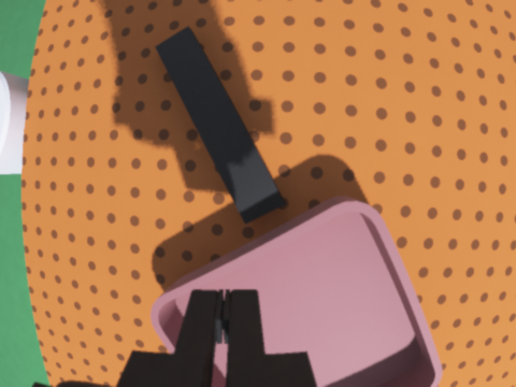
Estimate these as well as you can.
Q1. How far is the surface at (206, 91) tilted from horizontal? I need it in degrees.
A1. 0

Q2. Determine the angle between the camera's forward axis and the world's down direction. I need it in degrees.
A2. 7

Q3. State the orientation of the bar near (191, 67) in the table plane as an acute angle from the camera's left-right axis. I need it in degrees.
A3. 63

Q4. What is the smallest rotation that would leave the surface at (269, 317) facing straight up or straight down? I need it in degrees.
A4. 0

